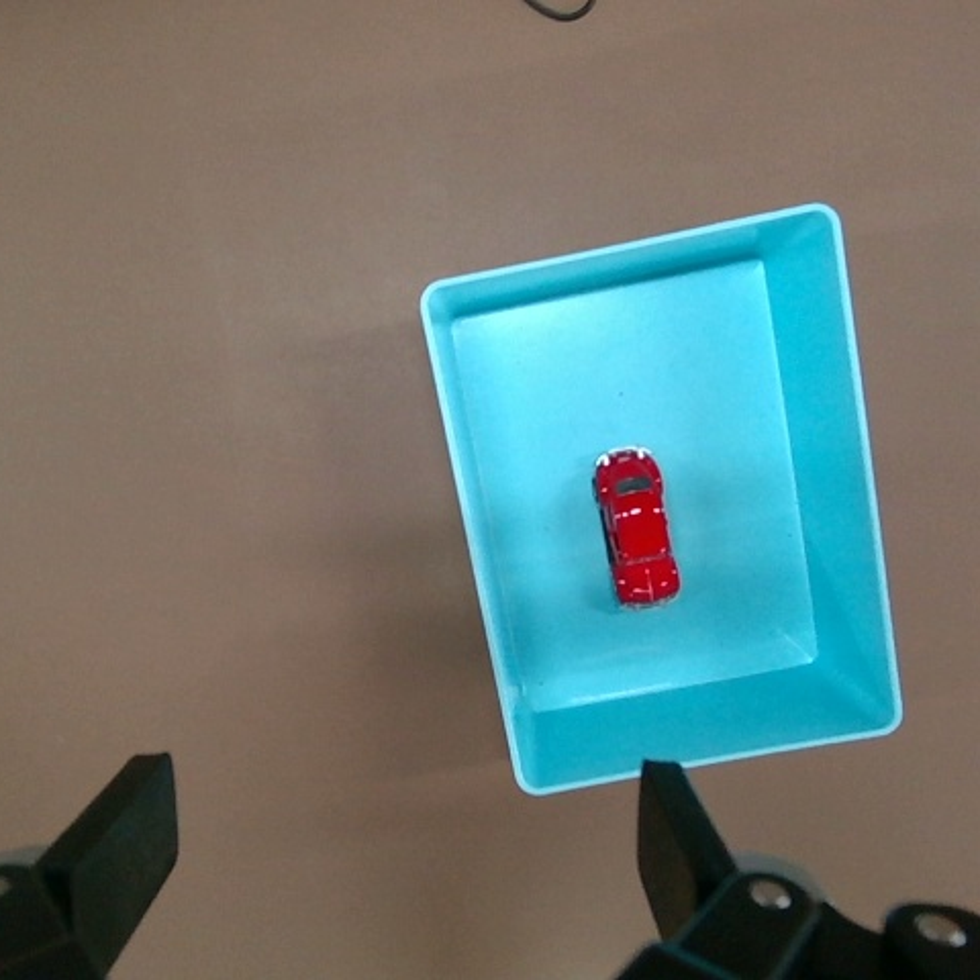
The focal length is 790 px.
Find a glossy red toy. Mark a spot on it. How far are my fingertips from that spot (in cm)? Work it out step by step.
Where the fingertips would meet: pixel (414, 780), depth ≈ 16.4 cm
Glossy red toy: pixel (627, 480), depth ≈ 53.3 cm
Ahead = object depth − fingertip depth = 53.3 − 16.4 = 36.9 cm
Right of the fingertips ≈ 11.9 cm
Down from the fingertips ≈ -6.8 cm
Total distance = √(ahead² + right² + down²) = √(36.9² + 11.9² + (-6.8)²) = 39.4 cm
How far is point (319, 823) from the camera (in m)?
0.61
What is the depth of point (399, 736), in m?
0.59
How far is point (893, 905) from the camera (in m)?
0.60
